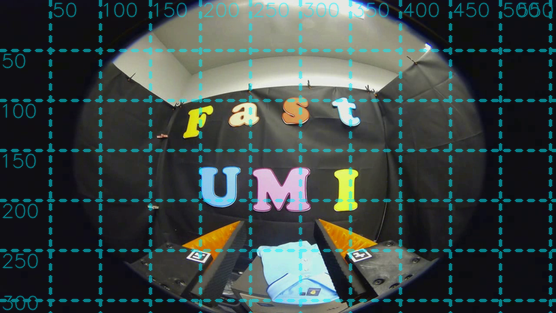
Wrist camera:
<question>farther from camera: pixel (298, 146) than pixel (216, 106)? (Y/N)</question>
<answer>N.</answer>
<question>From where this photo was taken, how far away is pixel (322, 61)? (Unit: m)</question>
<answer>1.27 metres.</answer>
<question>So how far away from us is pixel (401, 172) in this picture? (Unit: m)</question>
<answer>0.65 metres.</answer>
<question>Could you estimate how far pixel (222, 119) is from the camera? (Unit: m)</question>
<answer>1.00 metres.</answer>
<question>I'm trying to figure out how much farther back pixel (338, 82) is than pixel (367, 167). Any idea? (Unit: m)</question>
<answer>0.30 metres.</answer>
